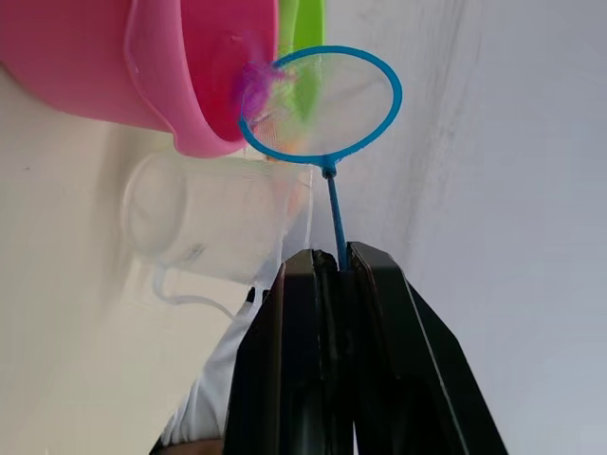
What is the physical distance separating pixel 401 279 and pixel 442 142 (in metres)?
0.666

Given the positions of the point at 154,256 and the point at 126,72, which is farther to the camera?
the point at 154,256

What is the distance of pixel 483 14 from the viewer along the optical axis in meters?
0.572

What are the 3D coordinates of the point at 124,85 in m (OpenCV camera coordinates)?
(-0.057, -0.045, 0.119)

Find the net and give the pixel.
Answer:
(321, 103)

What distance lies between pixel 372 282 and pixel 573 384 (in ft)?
3.277

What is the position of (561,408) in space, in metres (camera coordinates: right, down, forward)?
(0.576, 0.408, 0.821)

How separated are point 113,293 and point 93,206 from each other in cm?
5.9

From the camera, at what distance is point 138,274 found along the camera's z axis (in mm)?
250

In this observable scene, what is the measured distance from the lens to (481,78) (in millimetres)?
612

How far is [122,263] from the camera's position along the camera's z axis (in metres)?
0.233

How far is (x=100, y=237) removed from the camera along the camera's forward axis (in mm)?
212

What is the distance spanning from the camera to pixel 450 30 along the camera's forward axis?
0.586m

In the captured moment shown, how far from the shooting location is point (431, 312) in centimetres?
6.6

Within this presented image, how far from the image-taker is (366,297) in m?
0.068

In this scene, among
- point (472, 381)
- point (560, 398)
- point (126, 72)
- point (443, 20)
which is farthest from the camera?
point (560, 398)

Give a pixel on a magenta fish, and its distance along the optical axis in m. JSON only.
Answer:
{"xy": [254, 87], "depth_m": 0.179}
